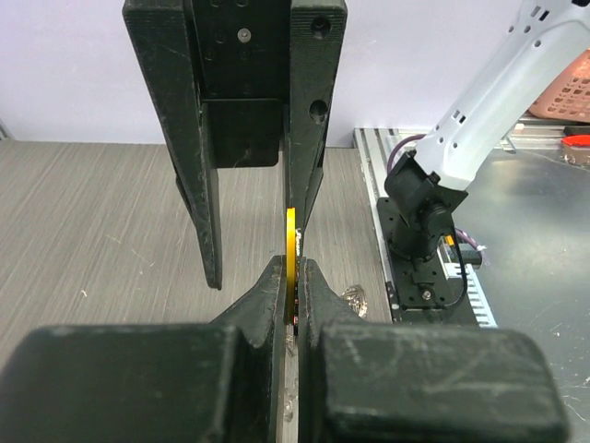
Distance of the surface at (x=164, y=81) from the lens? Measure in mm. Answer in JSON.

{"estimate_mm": 144}

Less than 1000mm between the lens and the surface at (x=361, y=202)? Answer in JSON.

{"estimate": true}

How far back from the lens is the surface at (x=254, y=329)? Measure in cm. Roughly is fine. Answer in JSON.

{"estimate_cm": 7}

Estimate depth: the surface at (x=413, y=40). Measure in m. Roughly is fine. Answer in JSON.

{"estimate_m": 0.62}

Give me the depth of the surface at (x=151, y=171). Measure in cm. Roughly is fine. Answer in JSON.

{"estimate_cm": 64}

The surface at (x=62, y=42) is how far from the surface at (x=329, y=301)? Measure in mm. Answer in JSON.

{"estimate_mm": 731}

